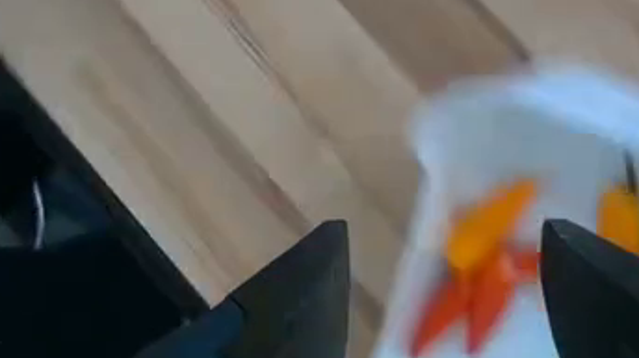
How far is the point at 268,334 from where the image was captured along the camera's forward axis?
0.218 feet

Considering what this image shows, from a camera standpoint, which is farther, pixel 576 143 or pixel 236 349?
pixel 576 143

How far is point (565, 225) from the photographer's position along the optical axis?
9.9 centimetres

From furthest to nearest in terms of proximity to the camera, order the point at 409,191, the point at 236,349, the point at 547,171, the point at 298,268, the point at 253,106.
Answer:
1. the point at 253,106
2. the point at 409,191
3. the point at 547,171
4. the point at 298,268
5. the point at 236,349

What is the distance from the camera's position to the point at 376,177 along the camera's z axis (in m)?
0.262

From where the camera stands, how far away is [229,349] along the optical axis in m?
0.064

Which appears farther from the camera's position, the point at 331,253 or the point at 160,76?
the point at 160,76

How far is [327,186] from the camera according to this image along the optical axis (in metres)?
0.277

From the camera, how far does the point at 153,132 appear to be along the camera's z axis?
321mm

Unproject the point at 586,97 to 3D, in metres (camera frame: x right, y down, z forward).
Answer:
(0.095, -0.029, 0.204)

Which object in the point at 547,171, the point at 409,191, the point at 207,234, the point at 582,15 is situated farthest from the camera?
the point at 207,234

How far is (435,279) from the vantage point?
25.9cm

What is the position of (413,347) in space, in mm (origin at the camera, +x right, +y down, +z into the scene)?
(44, 77, 278)

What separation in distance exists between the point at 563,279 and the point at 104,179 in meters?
0.306

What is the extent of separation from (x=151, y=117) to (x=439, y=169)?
0.155m

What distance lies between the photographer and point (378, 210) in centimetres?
26.8

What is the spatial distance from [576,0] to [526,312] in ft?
0.415

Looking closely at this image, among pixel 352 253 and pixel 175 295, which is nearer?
pixel 352 253

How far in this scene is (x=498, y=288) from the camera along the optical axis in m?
0.242

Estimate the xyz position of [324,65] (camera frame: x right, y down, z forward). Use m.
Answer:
(0.003, -0.048, 0.256)

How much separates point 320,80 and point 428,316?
11.3cm

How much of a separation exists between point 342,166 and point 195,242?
107mm

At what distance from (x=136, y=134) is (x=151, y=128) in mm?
12
